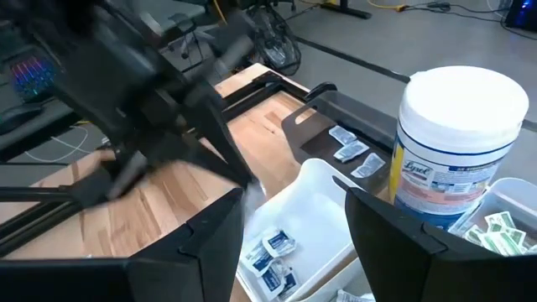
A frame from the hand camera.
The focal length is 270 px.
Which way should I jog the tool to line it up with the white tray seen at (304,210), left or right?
Right.

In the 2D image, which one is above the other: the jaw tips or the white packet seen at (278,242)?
The jaw tips.

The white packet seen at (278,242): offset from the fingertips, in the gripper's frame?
0.1 inches to the left, 8.6 inches down, 9.4 inches forward.

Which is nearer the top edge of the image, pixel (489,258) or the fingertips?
The fingertips.

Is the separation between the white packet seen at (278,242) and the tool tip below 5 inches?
No.

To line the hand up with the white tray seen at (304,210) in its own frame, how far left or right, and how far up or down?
1.6 inches to the right, 7.6 inches down.

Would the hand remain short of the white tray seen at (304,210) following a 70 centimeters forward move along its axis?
No.

